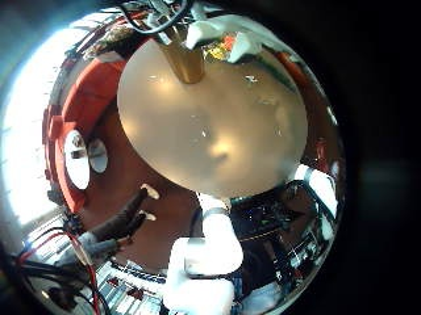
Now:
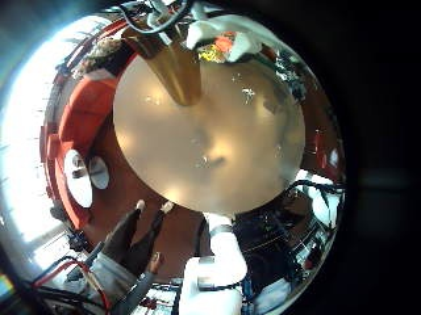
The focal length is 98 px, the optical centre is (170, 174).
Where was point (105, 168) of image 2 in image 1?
[105, 152]
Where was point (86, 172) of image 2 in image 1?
[85, 153]
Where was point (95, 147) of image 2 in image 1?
[97, 130]
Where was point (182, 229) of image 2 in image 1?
[176, 219]
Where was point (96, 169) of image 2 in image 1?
[96, 152]
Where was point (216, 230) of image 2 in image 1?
[209, 212]
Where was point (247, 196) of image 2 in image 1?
[246, 181]
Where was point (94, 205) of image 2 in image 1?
[90, 187]
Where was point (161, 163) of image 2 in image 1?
[160, 137]
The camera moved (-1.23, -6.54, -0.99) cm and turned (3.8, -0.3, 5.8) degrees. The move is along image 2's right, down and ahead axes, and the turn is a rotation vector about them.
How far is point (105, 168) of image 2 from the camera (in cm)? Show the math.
In image 1: (105, 152)
Lens distortion: too large to triangulate
Depth by eye ≈ 139.9 cm
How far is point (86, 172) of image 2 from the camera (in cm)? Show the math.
In image 1: (85, 153)
Lens distortion: too large to triangulate
Depth by eye ≈ 96.5 cm
